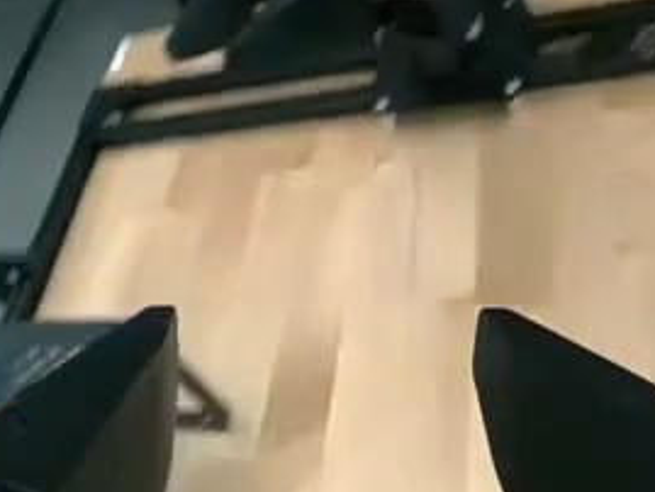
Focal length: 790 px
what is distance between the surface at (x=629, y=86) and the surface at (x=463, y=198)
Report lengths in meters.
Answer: 0.149 m
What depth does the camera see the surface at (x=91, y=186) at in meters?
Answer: 0.721 m
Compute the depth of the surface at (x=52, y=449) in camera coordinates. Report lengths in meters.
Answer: 0.065 m
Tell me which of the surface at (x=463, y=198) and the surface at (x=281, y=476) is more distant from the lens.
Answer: the surface at (x=463, y=198)
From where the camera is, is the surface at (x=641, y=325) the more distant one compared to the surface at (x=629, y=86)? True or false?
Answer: false
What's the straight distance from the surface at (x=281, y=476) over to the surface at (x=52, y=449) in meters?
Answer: 0.456 m
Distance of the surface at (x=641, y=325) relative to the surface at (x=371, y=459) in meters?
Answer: 0.183 m
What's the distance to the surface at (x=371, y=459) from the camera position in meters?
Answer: 0.494 m
